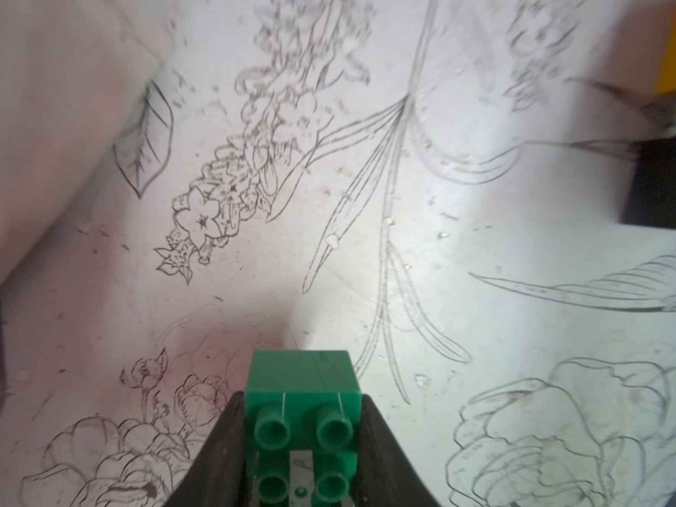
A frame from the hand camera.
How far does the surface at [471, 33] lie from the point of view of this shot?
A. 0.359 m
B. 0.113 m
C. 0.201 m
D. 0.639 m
B.

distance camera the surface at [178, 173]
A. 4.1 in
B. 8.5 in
A.

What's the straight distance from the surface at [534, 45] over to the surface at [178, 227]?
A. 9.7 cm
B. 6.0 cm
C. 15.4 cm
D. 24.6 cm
C.

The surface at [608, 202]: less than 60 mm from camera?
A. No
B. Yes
A.

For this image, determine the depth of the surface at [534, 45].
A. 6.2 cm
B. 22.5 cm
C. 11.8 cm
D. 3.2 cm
C.

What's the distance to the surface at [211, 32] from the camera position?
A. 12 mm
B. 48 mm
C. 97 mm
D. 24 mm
C.

